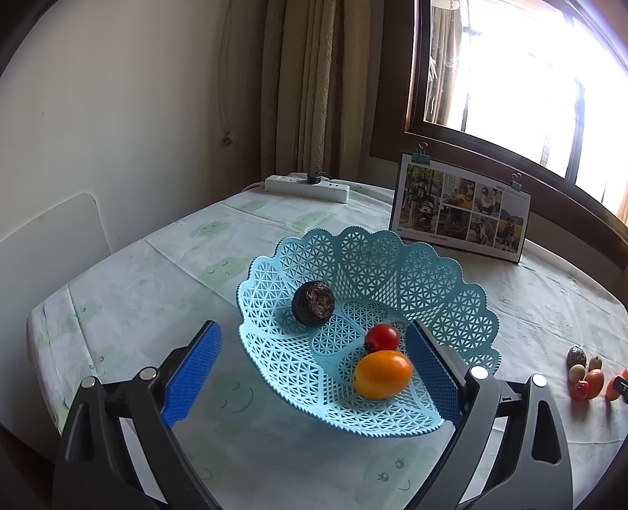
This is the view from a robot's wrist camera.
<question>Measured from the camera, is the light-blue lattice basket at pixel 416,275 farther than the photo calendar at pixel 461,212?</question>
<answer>no</answer>
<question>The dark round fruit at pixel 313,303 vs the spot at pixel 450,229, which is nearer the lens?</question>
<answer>the dark round fruit at pixel 313,303</answer>
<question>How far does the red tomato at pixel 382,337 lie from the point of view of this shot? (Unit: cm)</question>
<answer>17.8 cm</answer>
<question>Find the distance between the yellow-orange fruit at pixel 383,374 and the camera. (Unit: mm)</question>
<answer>144 mm</answer>
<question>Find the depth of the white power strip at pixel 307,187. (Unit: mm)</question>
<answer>501 mm</answer>
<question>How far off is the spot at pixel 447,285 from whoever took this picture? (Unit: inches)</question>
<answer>8.7 in</answer>
